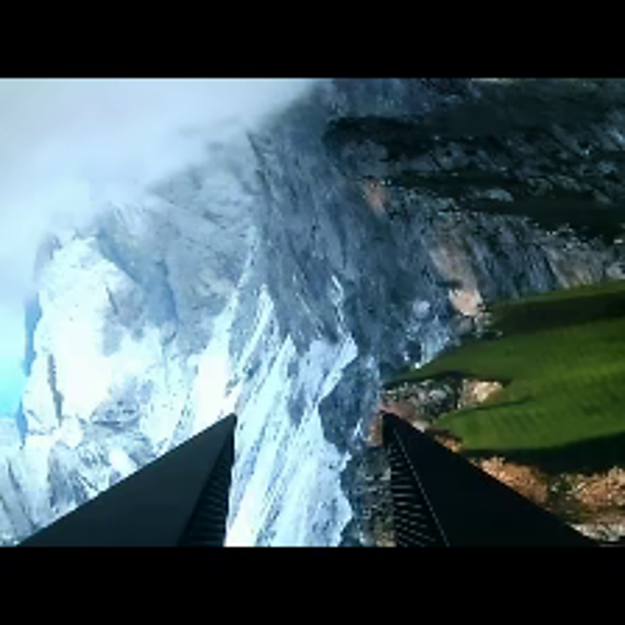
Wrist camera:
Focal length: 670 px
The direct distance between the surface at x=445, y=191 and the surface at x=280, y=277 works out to 0.146 m.
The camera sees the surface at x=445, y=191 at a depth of 0.526 m.
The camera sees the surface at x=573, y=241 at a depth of 0.499 m.
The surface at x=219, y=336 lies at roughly 0.523 m from the camera.
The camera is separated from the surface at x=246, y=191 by 0.552 m.
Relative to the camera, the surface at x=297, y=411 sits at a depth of 0.501 m.
